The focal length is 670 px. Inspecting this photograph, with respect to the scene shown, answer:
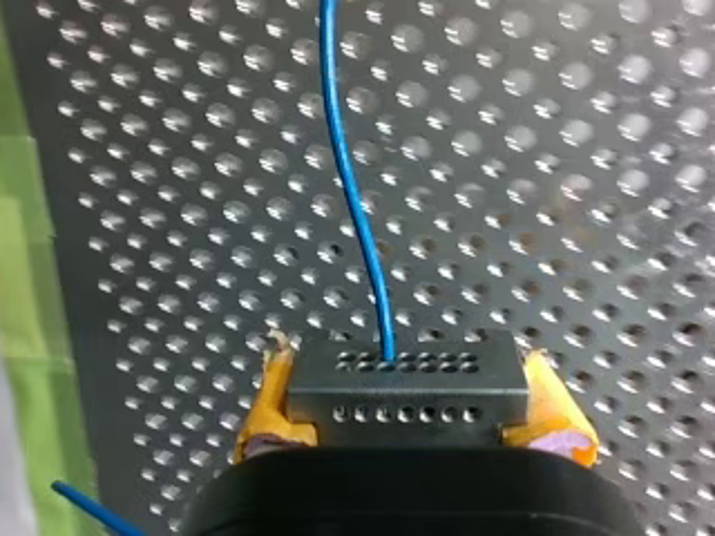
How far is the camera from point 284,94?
27.1 centimetres

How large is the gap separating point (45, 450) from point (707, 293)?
32.6 centimetres

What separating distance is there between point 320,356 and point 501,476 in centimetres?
5.0

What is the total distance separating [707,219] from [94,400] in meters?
0.289

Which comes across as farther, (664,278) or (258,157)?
(258,157)

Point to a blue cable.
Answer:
(354, 190)

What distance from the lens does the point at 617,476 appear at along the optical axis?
0.276m

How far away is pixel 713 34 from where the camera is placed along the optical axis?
0.224 m

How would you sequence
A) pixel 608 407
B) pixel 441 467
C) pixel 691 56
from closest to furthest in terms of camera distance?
pixel 441 467 → pixel 691 56 → pixel 608 407

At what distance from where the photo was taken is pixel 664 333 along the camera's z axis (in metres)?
0.255

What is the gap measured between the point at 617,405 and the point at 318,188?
15.1 centimetres

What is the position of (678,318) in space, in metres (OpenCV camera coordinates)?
(0.123, 0.019, 0.252)

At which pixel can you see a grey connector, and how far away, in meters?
[407,389], 0.113 meters

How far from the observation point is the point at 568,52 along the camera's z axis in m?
0.238

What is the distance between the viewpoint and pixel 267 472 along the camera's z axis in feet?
0.273

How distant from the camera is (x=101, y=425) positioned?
0.345 m

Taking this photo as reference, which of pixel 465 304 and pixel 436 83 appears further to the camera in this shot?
pixel 465 304

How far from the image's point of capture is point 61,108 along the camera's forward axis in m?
0.302

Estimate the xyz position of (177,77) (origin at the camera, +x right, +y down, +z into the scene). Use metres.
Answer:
(-0.073, -0.078, 0.283)
